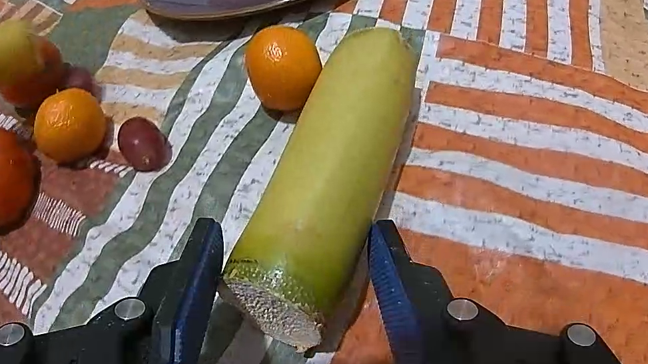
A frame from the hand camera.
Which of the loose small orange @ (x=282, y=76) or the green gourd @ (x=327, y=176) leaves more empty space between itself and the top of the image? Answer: the green gourd
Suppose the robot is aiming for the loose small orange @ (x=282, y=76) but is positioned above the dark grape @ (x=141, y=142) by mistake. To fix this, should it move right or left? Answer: right
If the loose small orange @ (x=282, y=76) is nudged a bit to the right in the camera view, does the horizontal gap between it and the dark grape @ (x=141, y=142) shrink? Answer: no
